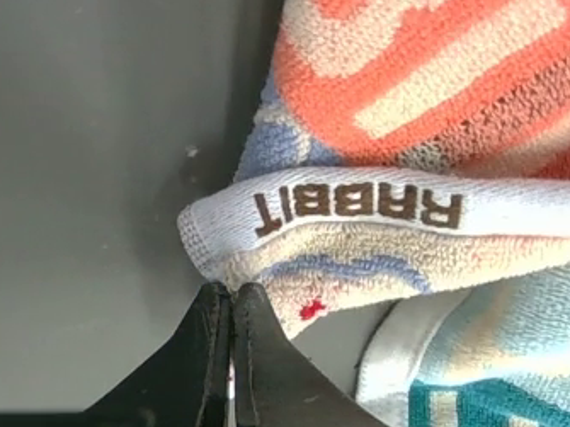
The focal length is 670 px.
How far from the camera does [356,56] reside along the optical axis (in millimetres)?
132

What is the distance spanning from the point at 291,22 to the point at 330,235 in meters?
0.047

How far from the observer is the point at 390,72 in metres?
0.134

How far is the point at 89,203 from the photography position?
142 mm

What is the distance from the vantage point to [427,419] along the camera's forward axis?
210mm

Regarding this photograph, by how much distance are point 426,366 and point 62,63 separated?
134mm

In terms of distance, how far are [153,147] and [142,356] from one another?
0.199 ft

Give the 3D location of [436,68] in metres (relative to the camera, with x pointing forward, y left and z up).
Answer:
(0.134, -0.030, 0.029)

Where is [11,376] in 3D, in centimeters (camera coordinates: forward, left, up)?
(15.9, 6.8, -4.1)

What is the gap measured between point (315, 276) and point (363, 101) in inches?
1.65

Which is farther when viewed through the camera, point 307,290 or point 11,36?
point 307,290

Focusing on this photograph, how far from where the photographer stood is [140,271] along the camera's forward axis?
0.156 m

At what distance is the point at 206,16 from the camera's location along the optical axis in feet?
0.425

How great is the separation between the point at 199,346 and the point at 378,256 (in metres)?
0.060

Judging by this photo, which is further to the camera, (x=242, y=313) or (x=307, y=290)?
(x=307, y=290)

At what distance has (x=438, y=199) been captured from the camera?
0.141 meters

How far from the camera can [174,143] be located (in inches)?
5.58

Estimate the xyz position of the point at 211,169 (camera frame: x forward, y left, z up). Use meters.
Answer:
(0.148, 0.017, 0.010)

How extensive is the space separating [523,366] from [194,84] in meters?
0.119

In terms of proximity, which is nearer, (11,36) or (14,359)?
(11,36)

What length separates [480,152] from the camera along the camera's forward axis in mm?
145
